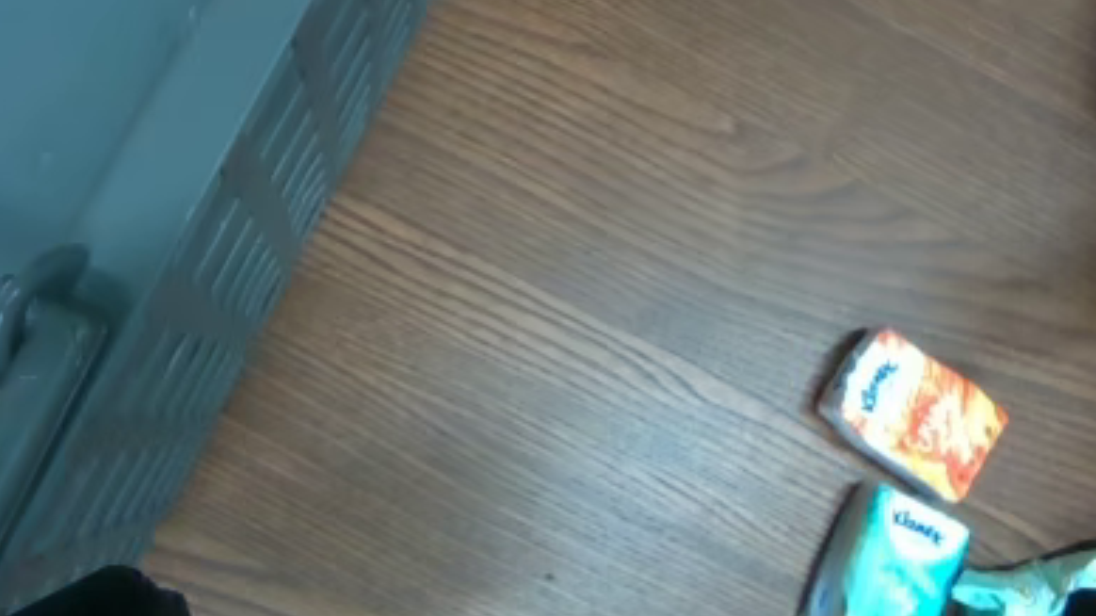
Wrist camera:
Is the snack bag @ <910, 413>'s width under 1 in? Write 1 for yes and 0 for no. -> 0
